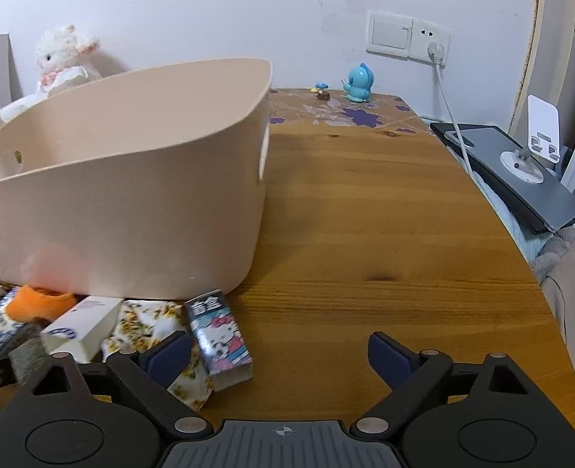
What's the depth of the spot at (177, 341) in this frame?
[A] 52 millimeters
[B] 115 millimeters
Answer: [B] 115 millimeters
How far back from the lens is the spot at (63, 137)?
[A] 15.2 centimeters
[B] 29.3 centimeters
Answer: [B] 29.3 centimeters
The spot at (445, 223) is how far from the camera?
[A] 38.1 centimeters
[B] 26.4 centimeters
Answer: [B] 26.4 centimeters
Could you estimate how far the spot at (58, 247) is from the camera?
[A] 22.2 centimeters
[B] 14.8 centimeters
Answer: [B] 14.8 centimeters
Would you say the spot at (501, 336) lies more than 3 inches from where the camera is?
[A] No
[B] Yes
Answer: [B] Yes
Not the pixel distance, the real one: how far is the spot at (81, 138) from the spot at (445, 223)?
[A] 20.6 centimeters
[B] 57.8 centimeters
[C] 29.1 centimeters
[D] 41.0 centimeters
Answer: [D] 41.0 centimeters
